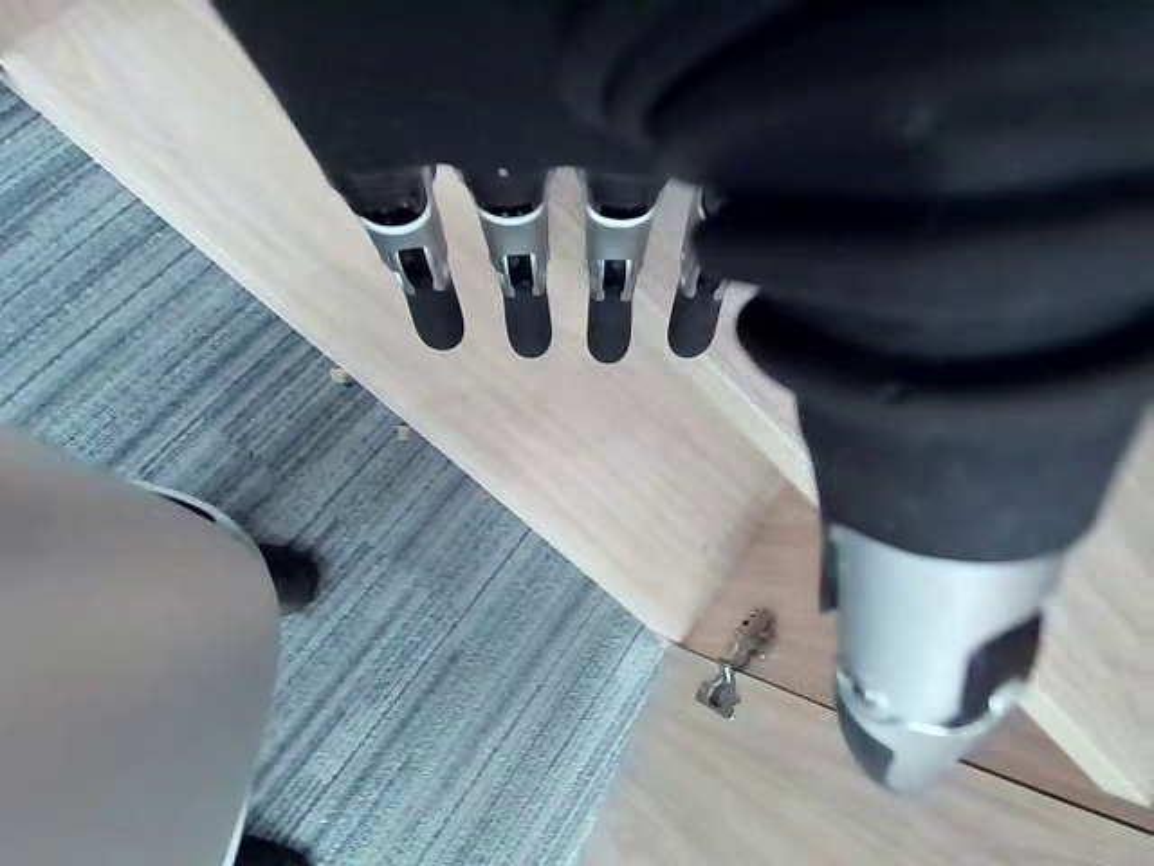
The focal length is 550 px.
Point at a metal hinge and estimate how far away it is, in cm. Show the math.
Location: (754, 635)
Edges: (712, 708), (766, 608)
Size in pixels = √((766 - 712)² + (708 - 608)²) = 114 px
Real size ≈ 10.1 cm
Distance = focal length · real size / size in pixels = 550 · 10.1 / 114 = 48.7 cm
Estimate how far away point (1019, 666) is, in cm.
5.0
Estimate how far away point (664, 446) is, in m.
0.597
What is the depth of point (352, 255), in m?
0.517
